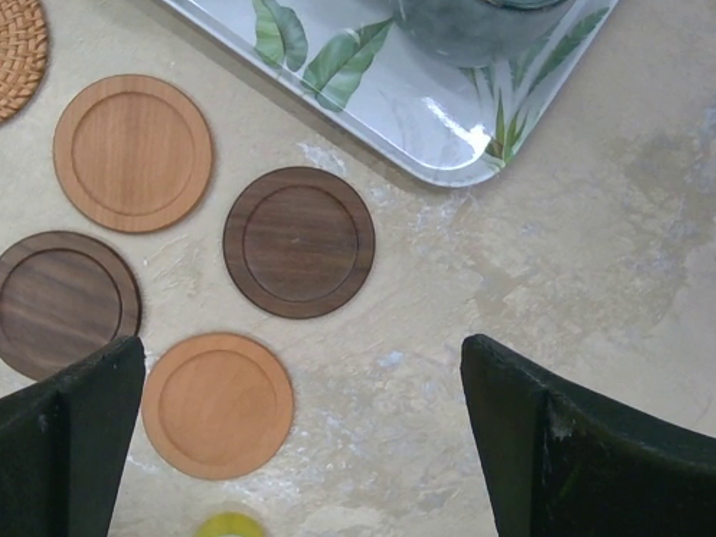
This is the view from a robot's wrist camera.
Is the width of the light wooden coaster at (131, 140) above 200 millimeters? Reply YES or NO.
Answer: NO
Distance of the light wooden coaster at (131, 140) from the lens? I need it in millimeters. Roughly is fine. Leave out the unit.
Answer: 323
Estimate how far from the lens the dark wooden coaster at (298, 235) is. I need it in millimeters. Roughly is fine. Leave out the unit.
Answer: 336
